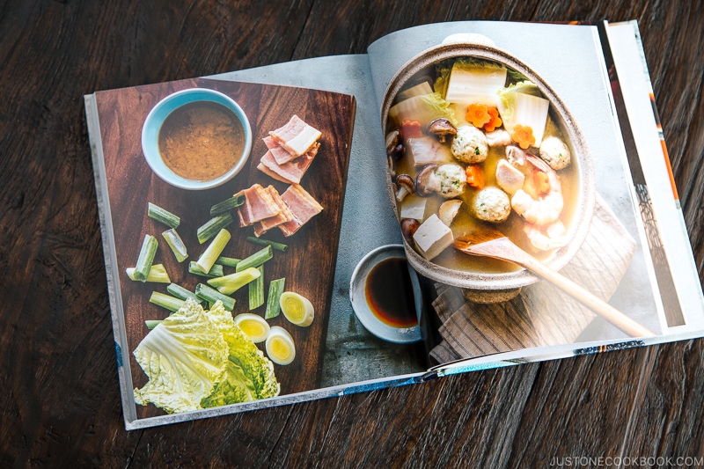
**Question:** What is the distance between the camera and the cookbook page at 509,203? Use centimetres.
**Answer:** 44.7 centimetres.

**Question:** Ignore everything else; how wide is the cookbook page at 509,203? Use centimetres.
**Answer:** 16.9 centimetres.

